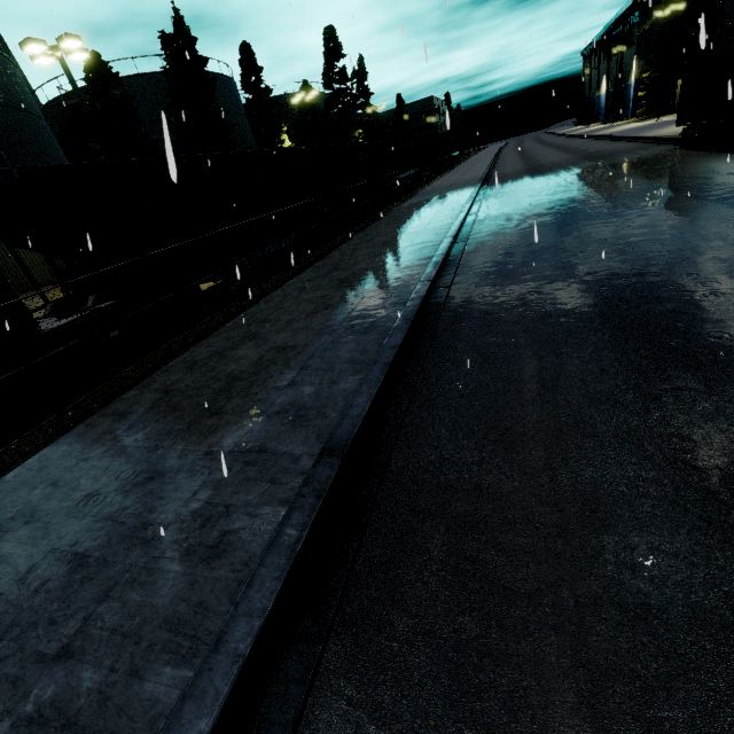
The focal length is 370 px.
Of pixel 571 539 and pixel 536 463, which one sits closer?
pixel 571 539

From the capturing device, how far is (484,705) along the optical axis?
7.21 feet

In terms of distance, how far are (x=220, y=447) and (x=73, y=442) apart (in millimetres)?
3036

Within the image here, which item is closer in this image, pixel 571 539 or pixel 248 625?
pixel 248 625

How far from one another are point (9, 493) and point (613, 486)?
24.0ft

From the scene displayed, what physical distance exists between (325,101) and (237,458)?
189ft

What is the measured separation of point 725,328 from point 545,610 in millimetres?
4780

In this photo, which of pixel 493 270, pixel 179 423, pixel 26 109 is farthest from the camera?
pixel 26 109

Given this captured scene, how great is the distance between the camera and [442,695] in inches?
90.0

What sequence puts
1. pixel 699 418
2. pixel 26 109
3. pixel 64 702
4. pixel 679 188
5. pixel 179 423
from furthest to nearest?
pixel 26 109 → pixel 679 188 → pixel 179 423 → pixel 699 418 → pixel 64 702

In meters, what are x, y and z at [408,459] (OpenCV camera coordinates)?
(0.47, 1.05, 4.16)

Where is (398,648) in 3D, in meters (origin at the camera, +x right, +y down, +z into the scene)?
(0.22, 1.97, 2.56)

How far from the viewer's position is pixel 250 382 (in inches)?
248

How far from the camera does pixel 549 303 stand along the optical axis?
6.85 meters

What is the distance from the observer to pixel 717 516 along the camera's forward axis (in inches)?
111

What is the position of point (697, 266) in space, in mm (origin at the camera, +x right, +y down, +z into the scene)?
(6061, -1838, 6723)

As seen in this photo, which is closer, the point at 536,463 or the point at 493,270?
the point at 536,463

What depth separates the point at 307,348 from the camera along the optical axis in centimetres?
702

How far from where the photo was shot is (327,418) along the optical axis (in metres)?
4.79

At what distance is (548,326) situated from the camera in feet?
20.0

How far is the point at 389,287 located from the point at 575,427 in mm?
6140

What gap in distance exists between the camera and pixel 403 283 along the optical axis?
30.3 feet

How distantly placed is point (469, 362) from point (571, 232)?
7.68 metres
